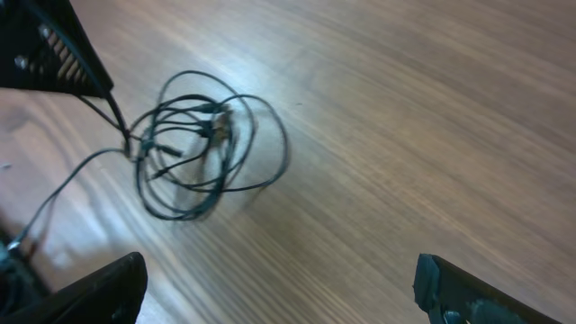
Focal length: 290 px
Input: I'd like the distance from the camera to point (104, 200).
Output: 38.8 cm
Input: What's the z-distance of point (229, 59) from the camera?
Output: 42.8 cm
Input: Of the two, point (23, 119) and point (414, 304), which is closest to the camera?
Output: point (414, 304)
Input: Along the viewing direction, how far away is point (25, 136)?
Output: 44.4 cm
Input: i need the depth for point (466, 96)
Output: 35.4 cm
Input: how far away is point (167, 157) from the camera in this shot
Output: 39.3 cm
